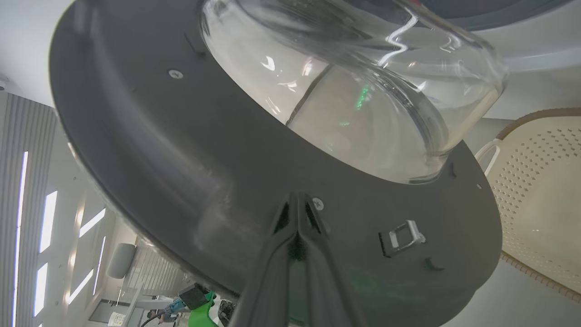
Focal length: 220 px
Depth estimate for the point at (531,255), please. (Unit: centimeters) Round it. Return JSON. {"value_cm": 32}
depth of the point at (444,290)
(Unit: centimeters) Round it. Return JSON. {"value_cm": 14}
What's the depth to the point at (504,308) (centimeters)? Round it. Return JSON. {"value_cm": 44}
Quick one: depth of the point at (516,106) (centimeters)? Round it. Return JSON. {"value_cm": 42}
depth of the point at (113,49)
(Unit: centimeters) Round it. Return JSON. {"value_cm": 12}
